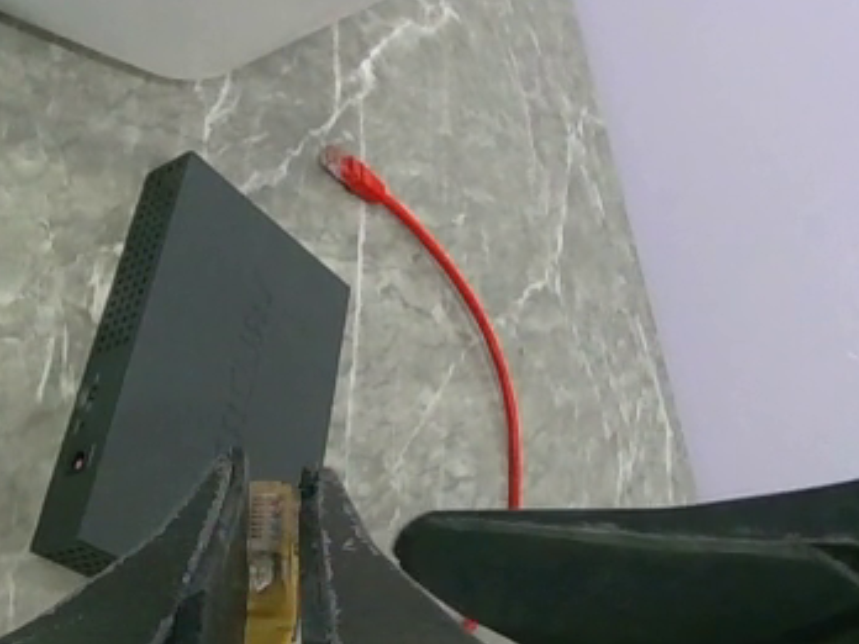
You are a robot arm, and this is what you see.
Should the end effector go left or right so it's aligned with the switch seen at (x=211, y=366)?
left
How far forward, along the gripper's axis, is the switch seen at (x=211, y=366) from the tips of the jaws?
139 mm
